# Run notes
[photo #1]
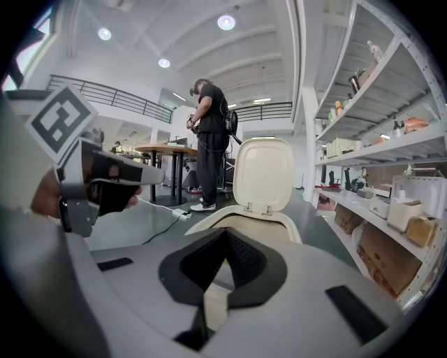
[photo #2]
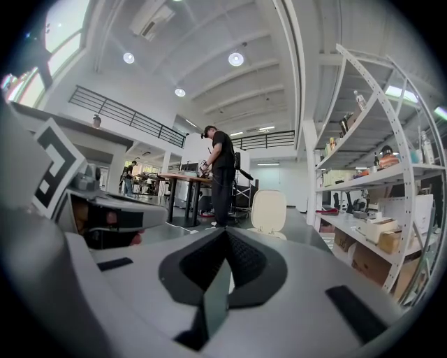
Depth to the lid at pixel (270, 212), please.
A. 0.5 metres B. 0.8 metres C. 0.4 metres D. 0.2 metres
A. 0.5 metres
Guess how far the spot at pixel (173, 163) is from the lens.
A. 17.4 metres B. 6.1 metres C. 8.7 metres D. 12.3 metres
B. 6.1 metres
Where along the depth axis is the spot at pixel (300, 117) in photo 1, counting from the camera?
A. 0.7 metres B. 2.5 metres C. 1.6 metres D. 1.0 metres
B. 2.5 metres
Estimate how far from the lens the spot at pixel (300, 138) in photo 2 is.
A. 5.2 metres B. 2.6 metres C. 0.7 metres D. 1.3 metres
B. 2.6 metres
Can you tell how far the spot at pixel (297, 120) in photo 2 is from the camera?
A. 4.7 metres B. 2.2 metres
B. 2.2 metres
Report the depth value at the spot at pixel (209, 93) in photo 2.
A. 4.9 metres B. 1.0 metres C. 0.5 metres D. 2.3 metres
A. 4.9 metres
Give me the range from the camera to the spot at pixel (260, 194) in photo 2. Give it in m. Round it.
0.6 metres
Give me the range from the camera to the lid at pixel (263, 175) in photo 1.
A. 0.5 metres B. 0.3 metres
B. 0.3 metres
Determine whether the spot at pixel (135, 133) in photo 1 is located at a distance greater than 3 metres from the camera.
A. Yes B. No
A. Yes
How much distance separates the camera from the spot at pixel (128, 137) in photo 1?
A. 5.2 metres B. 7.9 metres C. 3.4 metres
A. 5.2 metres
